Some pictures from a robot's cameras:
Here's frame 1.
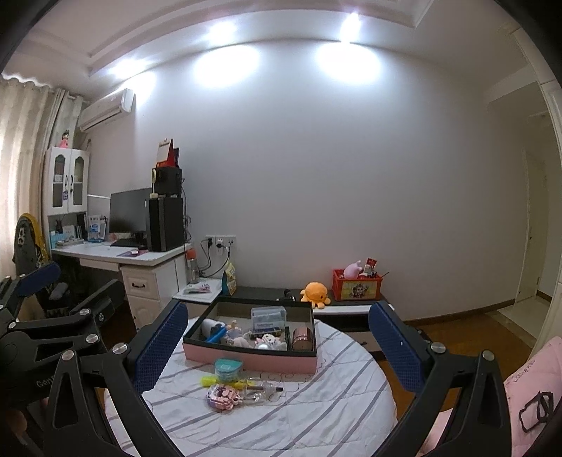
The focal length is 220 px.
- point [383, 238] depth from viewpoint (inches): 59.6
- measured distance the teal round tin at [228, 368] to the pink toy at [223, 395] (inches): 2.3
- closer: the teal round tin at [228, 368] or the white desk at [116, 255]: teal round tin
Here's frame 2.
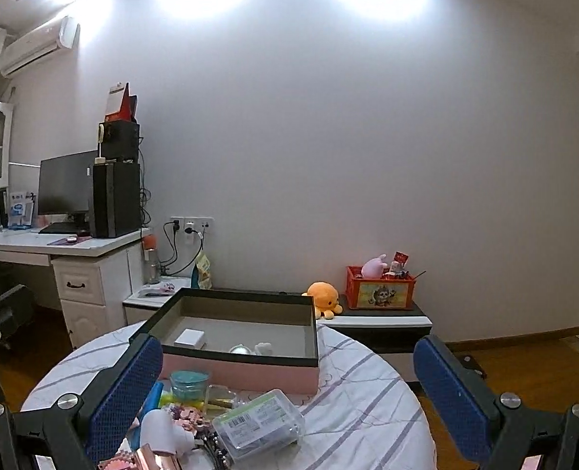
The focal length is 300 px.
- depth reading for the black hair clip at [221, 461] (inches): 9.3
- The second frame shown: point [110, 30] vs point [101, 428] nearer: point [101, 428]
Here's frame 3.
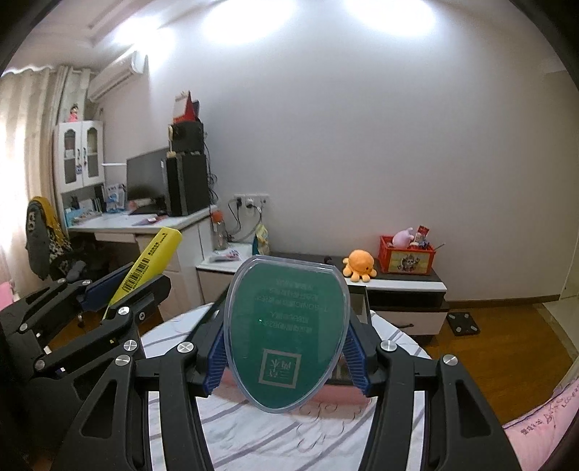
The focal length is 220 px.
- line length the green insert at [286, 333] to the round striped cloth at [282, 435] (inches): 8.9
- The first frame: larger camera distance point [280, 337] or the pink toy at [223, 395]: point [280, 337]
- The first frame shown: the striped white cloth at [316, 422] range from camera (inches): 9.9
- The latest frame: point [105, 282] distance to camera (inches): 4.5
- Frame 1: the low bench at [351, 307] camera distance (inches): 50.4
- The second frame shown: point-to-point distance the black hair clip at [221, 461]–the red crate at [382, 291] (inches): 49.8
